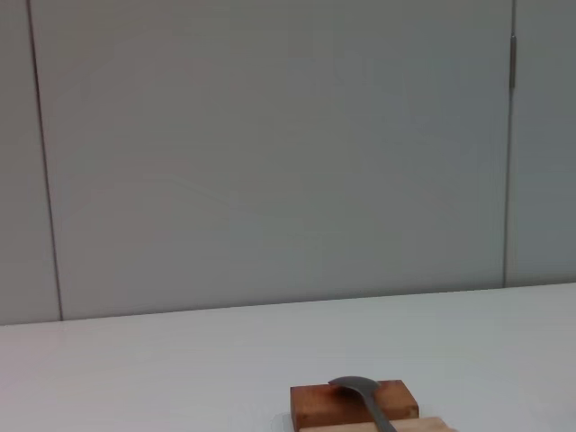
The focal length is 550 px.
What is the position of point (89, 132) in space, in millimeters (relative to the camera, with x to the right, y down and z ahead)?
(-155, -69, 444)

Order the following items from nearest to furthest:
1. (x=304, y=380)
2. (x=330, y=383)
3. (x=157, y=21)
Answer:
(x=330, y=383)
(x=304, y=380)
(x=157, y=21)

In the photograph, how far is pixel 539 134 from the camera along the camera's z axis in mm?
499

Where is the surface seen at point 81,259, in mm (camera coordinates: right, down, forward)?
(-168, 35, 462)

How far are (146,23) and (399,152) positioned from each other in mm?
235

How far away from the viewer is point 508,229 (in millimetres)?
510

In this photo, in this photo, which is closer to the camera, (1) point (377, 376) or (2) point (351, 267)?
(1) point (377, 376)

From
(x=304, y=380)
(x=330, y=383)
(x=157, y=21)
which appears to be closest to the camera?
(x=330, y=383)

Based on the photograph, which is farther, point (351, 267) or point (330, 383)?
point (351, 267)

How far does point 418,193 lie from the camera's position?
492 millimetres

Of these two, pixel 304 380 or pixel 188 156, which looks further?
pixel 188 156

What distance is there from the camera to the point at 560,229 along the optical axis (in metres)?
0.516

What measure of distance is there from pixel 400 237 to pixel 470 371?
0.174 metres

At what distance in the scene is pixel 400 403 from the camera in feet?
0.868

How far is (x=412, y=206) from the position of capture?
0.493 metres

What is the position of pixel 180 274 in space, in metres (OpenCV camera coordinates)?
(-0.088, 0.048, 0.476)

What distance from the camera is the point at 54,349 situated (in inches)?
16.03

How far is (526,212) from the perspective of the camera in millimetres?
509

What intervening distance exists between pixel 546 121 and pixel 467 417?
0.317 meters

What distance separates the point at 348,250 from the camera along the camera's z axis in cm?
49.3

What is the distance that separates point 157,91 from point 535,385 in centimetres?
34.1

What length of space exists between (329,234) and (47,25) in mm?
283

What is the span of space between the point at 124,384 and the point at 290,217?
20.2 cm
